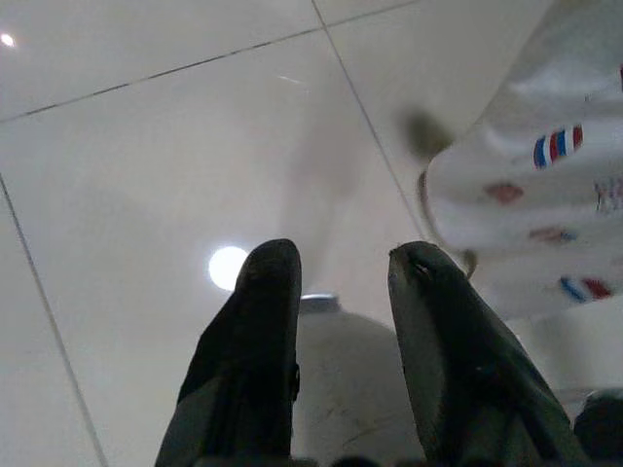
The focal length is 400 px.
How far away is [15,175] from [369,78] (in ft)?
2.109

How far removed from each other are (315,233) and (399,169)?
0.680 feet

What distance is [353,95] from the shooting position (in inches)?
30.41

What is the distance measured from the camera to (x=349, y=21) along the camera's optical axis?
2.646 ft

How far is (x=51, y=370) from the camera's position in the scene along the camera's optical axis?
0.579 m

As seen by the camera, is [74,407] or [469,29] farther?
[469,29]

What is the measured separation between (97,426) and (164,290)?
0.214 m

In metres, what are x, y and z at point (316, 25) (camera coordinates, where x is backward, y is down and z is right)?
(-0.787, -0.409, -0.003)

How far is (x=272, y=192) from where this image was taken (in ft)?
2.263

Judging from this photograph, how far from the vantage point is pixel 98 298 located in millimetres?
609

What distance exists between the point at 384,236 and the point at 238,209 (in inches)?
10.16

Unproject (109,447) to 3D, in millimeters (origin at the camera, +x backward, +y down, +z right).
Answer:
(-572, 314, -304)

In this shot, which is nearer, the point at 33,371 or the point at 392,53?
the point at 33,371

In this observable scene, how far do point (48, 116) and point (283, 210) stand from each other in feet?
1.376

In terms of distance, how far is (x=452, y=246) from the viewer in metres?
0.698

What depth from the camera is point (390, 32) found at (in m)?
0.823

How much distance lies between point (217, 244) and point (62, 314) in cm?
25.2

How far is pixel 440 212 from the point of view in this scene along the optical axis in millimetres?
701

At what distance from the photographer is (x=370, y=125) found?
0.764 m

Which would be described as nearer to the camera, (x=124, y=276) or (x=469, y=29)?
(x=124, y=276)

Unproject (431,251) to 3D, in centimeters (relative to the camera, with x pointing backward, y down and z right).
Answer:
(-8.9, 0.4, 2.5)
